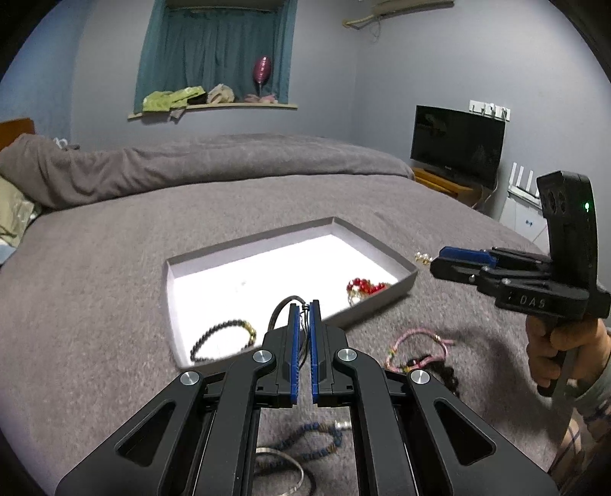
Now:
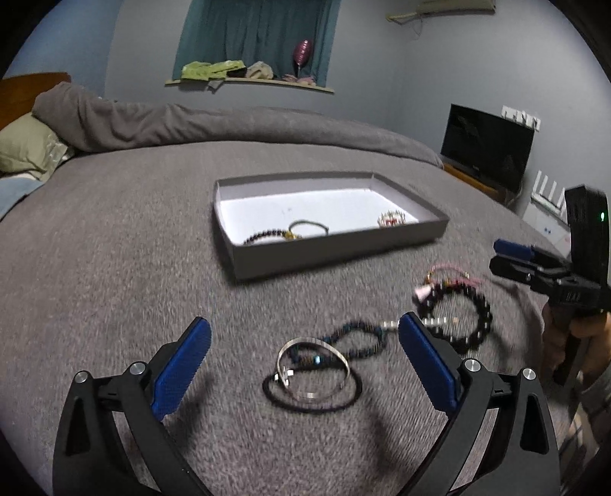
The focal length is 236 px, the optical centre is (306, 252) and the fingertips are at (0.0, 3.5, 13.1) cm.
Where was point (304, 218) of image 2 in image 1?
[260, 292]
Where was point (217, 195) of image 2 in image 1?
[168, 277]
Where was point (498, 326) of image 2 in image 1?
[469, 395]
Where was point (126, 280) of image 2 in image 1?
[101, 386]
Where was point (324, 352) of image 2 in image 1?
[279, 458]
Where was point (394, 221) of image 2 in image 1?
[358, 286]
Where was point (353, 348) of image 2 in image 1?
[308, 450]
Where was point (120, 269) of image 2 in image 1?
[93, 374]
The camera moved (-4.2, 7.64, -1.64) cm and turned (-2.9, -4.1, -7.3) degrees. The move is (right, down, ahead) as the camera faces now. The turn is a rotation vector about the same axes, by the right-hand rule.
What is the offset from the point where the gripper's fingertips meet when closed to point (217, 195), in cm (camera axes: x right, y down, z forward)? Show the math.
Same point in image 1: (168, 277)
Lens distortion: too large to triangulate
Depth ≈ 30.1 cm
Right of the camera ≈ -12.2 cm
Down from the camera ≈ -7.8 cm
Offset = (right, down, depth) - fingertips = (-12.2, -7.8, 30.1) - (0.0, 3.5, 13.1) = (-12.2, -11.3, 17.0) cm
Would closing now pinch that exact spot? no
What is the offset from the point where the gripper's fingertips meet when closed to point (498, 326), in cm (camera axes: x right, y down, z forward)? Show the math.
Same point in image 1: (469, 395)
Lens distortion: too large to triangulate
Depth ≈ 17.0 cm
Right of the camera ≈ 19.5 cm
Down from the camera ≈ 7.5 cm
Offset = (right, down, depth) - fingertips = (19.5, 7.5, 17.0) - (0.0, 3.5, 13.1) = (19.5, 4.0, 3.9) cm
Would closing now pinch that exact spot? no
